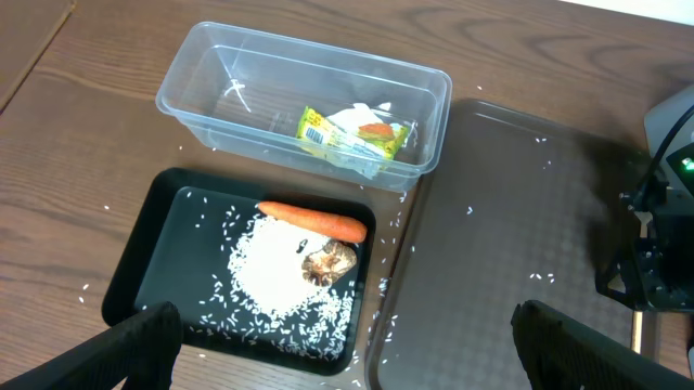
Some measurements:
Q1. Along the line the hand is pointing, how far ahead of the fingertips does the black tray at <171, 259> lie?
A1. 27.2 cm

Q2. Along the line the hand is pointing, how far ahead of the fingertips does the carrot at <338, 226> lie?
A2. 28.3 cm

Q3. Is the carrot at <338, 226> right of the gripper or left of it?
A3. Left

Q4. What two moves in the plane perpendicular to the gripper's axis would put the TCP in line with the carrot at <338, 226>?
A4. 1.2 cm left, 14.2 cm down

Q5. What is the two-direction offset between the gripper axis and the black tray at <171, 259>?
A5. 21.3 cm left, 18.2 cm down

